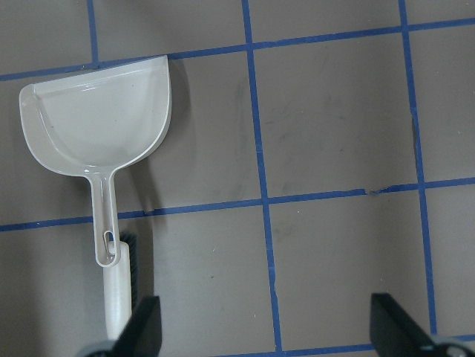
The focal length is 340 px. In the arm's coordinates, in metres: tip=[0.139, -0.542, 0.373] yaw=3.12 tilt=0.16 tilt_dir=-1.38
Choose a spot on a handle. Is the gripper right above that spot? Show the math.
Handle: pixel (102, 193)
Spot straight below the gripper: (258, 229)
Offset right in the image: about -0.210 m
Offset up in the image: about 0.060 m
Image right, in the arm's axes = (cos(yaw), sin(yaw)) = (cos(3.12), sin(3.12)) = (-1.000, 0.022)
Image up, in the arm's axes = (-sin(yaw), cos(yaw)) = (-0.022, -1.000)
Move = offset right * image right + offset up * image up = -0.210 * (-1.000, 0.022) + 0.060 * (-0.022, -1.000) = (0.209, -0.065) m
Target = tip + move = (0.139, -0.542) + (0.209, -0.065) = (0.348, -0.607) m
Distance to move = sqrt(0.209^2 + (-0.065)^2) = 0.219 m
Lined up (within 0.02 m)? 0.219 >= 0.02, so no
